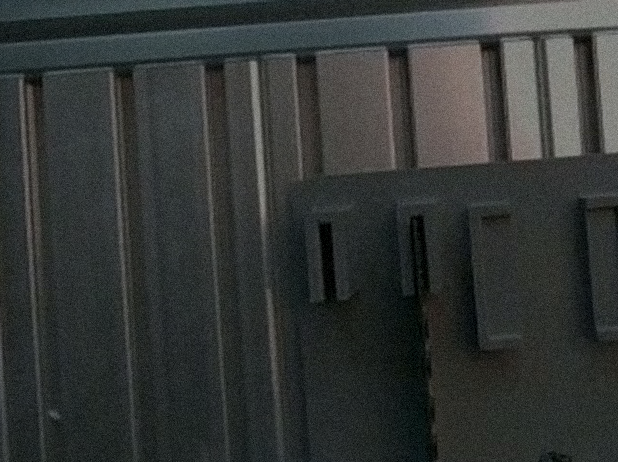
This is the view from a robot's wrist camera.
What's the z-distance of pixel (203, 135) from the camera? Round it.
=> Looks like 33 cm.
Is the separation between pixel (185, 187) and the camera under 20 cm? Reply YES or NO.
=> NO
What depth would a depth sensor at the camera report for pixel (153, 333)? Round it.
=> Roughly 34 cm from the viewpoint.
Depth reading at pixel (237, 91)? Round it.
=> Pixel (237, 91) sits about 33 cm away.
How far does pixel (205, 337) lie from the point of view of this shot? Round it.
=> The depth is 34 cm.
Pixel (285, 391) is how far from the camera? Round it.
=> Roughly 33 cm.
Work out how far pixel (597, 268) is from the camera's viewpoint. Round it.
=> I'd say 30 cm.
